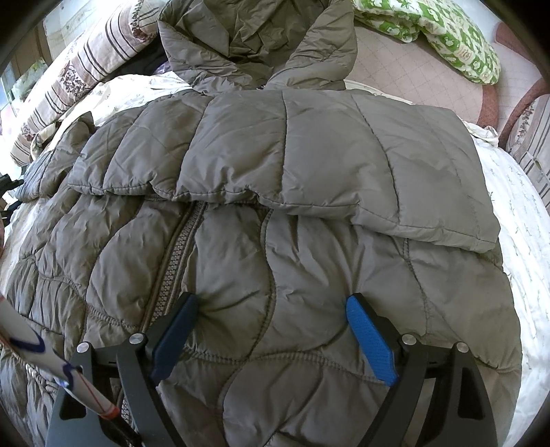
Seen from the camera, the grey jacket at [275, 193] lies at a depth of eleven centimetres.
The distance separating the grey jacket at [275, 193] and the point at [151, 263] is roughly nine centimetres.
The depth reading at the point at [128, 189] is twelve centimetres.
